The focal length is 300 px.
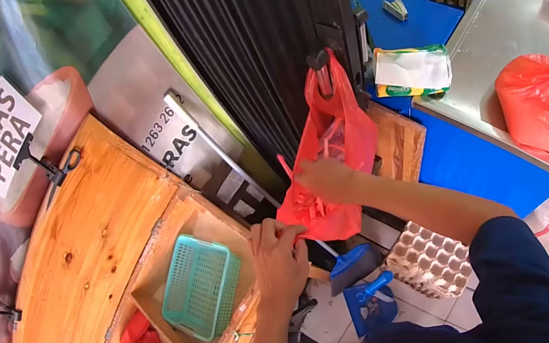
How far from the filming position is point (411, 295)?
1.23m

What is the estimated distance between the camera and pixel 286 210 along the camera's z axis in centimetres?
52.6

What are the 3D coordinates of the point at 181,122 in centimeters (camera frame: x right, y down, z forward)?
(-28.8, -14.1, 88.2)

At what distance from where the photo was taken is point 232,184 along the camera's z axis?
50.22 inches

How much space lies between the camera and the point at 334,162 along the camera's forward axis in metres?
0.50

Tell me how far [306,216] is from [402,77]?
1.322 ft

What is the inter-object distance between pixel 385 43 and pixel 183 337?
1.10 metres

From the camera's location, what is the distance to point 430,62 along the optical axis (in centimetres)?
63.4

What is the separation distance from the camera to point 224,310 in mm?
873

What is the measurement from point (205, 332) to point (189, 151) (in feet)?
1.91

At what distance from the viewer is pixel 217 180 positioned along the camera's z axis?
1152 mm

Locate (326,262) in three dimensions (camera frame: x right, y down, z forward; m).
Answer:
(0.215, 0.397, 1.269)

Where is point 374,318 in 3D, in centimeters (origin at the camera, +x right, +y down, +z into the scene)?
(44.0, 71.5, 128.1)

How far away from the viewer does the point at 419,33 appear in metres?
0.78

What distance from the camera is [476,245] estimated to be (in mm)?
320

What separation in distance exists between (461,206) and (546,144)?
14.79 inches

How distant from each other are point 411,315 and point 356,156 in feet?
3.54

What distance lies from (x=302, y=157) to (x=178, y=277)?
0.70 meters
